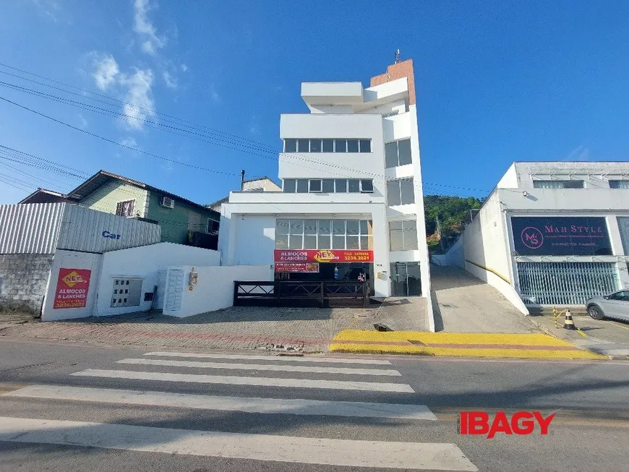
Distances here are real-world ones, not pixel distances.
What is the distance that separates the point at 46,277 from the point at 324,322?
1201cm

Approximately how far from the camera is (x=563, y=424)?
3988 mm

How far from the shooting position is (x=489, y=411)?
14.4 feet

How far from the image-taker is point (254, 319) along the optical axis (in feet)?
43.4

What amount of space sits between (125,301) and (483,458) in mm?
15574

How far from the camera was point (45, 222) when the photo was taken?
12.2 m

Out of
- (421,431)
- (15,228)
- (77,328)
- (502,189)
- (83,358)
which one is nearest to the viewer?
(421,431)

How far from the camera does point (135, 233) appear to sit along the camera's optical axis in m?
15.1

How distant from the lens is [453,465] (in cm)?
295

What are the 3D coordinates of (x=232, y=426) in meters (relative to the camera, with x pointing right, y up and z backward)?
(-1.09, -2.53, -3.66)

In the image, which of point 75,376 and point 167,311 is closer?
point 75,376

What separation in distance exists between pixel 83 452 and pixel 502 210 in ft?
64.6

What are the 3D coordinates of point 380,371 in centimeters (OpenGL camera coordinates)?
(158, -323, -657)

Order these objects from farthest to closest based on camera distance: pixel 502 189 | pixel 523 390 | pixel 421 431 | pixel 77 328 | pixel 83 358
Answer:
pixel 502 189, pixel 77 328, pixel 83 358, pixel 523 390, pixel 421 431

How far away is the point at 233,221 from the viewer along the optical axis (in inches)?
848

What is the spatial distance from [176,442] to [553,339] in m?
13.3

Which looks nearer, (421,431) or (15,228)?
(421,431)

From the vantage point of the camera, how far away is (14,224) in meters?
12.5

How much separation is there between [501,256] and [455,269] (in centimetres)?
980

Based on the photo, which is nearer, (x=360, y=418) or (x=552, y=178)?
(x=360, y=418)

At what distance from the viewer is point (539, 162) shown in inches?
775

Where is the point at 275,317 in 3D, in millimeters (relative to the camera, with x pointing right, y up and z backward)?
(-1969, -4083, -13758)

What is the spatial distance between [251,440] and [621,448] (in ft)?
15.0
